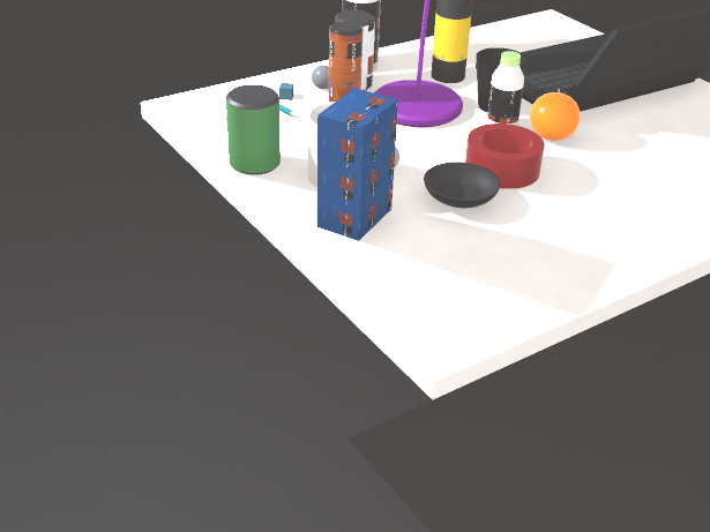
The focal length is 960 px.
Comparing how far the ball @ (321, 76) and the spot at (204, 323) are from the camera, the nearer is the ball @ (321, 76).
The spot at (463, 60) is at a depth of 1.65 metres.
The camera's distance to the bottle @ (506, 90) comes out to 1.48 metres.
In the real scene, the bottle @ (506, 90) and the ball @ (321, 76) are separated by 0.32 metres, point to point.
The camera's distance to the spot at (559, 103) comes out to 1.46 metres.
